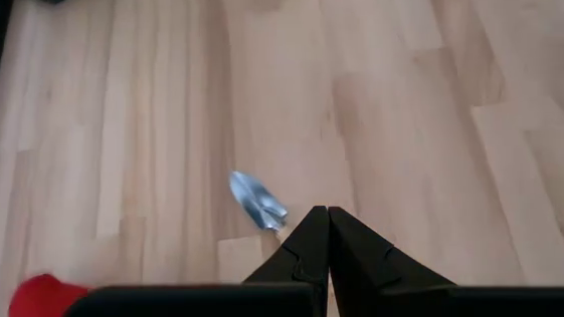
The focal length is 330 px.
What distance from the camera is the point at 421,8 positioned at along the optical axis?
0.387 metres

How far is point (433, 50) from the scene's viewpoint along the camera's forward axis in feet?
1.199

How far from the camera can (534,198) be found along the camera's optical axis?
0.979ft

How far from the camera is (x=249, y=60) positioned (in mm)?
382

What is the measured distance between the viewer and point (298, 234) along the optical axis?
3.26 inches

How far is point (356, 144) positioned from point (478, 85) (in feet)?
0.502

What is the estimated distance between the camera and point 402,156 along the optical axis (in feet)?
1.065

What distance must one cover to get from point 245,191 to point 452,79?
25.5 cm

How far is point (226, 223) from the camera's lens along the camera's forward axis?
318 mm

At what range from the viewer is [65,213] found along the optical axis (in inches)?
13.26

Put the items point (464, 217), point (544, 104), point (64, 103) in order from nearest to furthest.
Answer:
point (464, 217), point (544, 104), point (64, 103)

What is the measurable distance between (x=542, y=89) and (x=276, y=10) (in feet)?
1.032

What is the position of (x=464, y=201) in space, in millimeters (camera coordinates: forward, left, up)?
(304, -177, -41)

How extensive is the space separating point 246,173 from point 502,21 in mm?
346

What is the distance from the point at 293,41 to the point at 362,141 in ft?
0.487

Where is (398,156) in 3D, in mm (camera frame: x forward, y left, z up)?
(325, -119, 2)

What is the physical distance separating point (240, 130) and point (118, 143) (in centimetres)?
13.3

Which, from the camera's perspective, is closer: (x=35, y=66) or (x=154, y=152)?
(x=154, y=152)

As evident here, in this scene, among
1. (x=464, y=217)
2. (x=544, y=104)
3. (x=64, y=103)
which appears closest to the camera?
(x=464, y=217)

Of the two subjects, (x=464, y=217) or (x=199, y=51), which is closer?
(x=464, y=217)

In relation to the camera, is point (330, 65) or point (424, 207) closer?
point (424, 207)

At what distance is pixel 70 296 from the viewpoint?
0.881 feet

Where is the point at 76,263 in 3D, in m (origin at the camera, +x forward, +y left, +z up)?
(0.318, 0.197, -0.101)
